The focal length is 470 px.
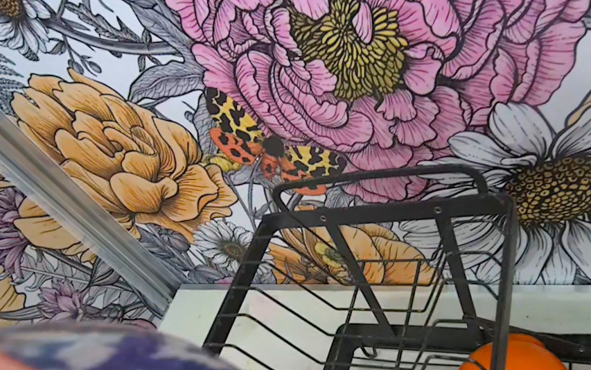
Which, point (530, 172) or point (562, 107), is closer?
point (562, 107)

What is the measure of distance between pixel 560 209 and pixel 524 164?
0.067 m

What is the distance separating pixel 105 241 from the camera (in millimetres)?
759

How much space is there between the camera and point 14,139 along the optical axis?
2.207 feet

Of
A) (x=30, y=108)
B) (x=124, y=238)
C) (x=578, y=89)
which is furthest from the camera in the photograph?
(x=124, y=238)

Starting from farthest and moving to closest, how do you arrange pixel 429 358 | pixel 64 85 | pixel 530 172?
pixel 64 85 → pixel 429 358 → pixel 530 172

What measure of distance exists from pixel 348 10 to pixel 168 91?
0.223 m

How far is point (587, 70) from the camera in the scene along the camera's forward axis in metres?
0.346

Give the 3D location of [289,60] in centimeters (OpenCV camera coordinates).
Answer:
(-0.1, -9.7, 44.9)

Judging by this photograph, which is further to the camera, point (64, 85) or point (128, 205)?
point (128, 205)

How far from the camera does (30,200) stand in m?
0.702

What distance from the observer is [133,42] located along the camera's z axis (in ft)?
1.658

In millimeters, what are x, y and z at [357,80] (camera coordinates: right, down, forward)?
(58, -81, 433)

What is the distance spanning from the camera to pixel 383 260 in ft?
1.960

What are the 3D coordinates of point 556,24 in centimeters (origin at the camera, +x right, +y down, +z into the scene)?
(18.8, -10.5, 33.7)

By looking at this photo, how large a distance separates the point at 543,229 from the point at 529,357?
16.0 cm

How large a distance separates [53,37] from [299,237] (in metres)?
0.323

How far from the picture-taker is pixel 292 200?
1.907 ft

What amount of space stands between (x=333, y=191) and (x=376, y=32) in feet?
0.621

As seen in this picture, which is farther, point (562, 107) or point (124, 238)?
point (124, 238)

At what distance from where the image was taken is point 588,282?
1.589ft

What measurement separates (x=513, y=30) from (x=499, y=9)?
1.8cm

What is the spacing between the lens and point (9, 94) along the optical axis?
0.630 meters
